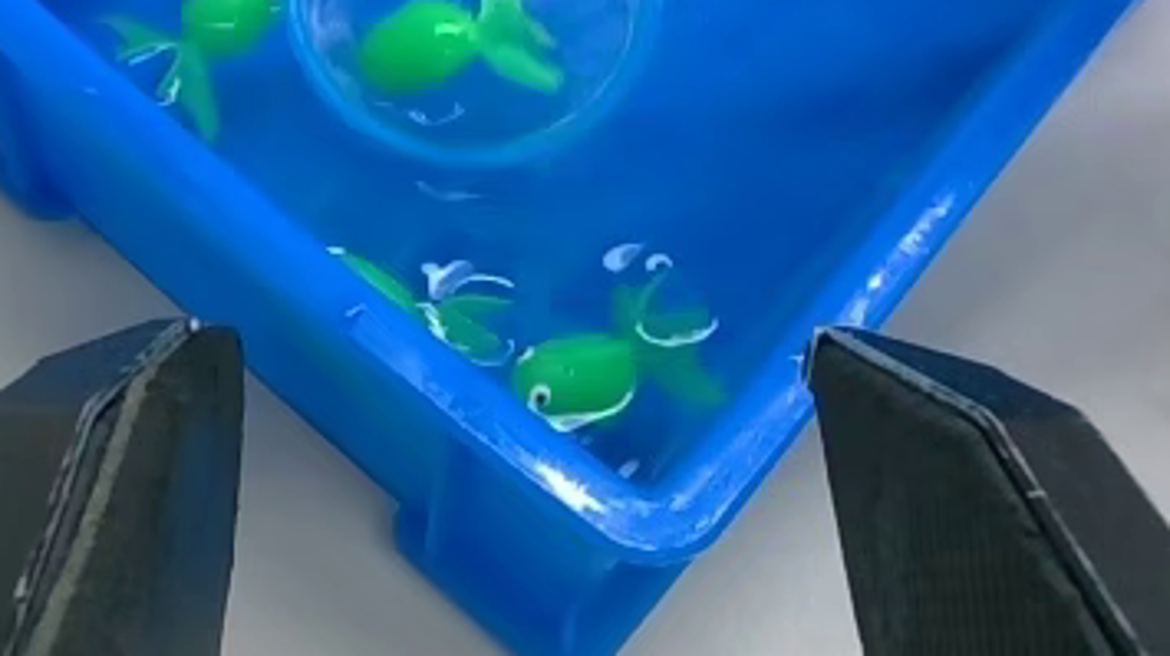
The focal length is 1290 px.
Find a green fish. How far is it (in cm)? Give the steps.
Pixel: (449, 41)
Opposite edges: (370, 33), (541, 29)
Span in the image = √((541 - 370)² + (33 - 29)²) = 171 px
Physical span ≈ 3.3 cm
Depth = focal length × physical span / span in the image = 1290 × 3.3 / 171 = 24.9 cm
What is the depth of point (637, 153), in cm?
25.1
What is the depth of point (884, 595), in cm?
8.7
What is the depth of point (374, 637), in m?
0.208
